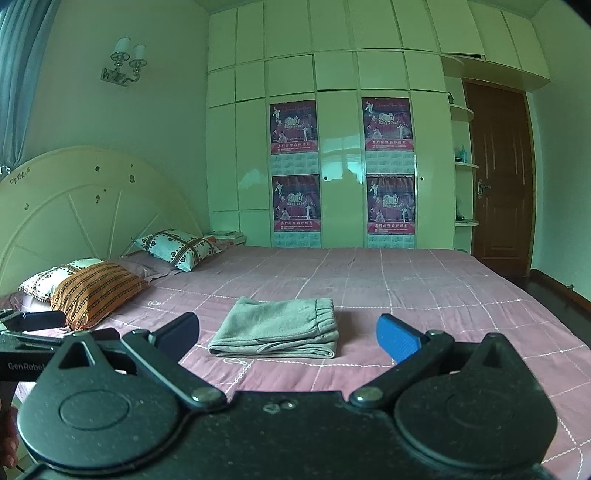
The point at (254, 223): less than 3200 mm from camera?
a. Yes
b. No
a

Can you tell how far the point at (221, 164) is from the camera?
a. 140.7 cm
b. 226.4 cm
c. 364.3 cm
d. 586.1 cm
b

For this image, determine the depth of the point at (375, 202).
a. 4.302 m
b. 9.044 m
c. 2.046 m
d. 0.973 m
c

